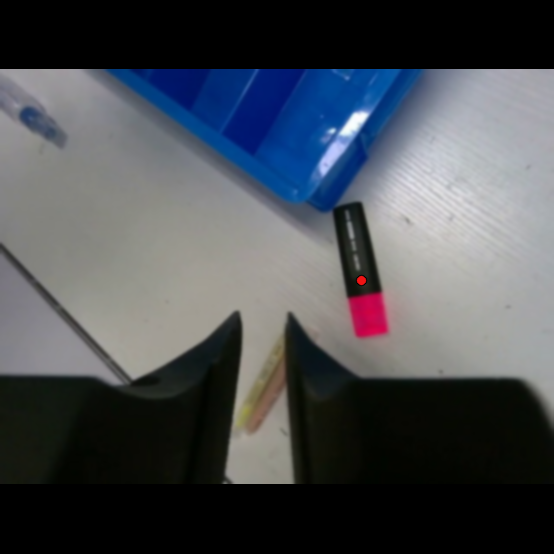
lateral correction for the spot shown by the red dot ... right
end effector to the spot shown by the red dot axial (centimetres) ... 8.4
